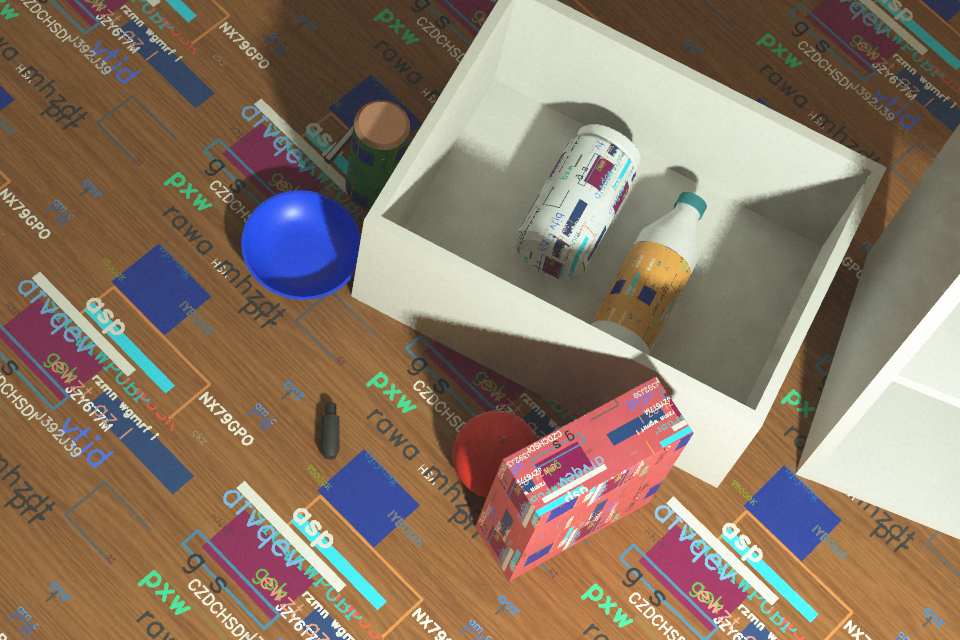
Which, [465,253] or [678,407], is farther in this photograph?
[465,253]

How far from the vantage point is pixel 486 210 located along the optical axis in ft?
6.664

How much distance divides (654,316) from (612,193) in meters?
0.132

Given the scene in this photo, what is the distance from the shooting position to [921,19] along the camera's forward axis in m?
2.193

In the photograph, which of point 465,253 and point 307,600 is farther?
point 465,253

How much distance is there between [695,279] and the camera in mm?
2030

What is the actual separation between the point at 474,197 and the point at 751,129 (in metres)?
0.287

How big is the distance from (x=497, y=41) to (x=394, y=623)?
0.572m

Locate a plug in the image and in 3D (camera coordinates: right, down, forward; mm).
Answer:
[330, 432], at (-140, 106, 1902)

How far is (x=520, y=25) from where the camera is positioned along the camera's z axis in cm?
198.7

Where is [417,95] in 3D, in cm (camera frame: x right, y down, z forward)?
(-6.4, -23.0, 207.7)

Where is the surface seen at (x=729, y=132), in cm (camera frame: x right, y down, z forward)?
(24.3, -18.2, 197.0)

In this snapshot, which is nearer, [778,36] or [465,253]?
[465,253]

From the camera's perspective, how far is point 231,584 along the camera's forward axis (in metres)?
1.850

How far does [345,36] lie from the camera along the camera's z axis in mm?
2094

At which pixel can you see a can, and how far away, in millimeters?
[375, 150], 1902 millimeters

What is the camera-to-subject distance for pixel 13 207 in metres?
1.971

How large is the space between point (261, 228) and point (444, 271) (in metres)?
0.237

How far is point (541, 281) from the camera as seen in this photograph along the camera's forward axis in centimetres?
200.8
